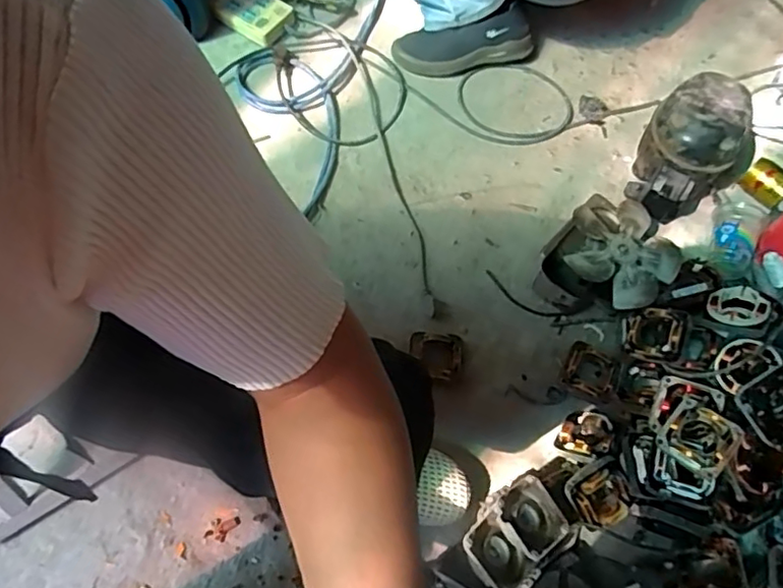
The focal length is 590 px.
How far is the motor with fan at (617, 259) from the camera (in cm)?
97.5
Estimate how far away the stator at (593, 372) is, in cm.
91.6
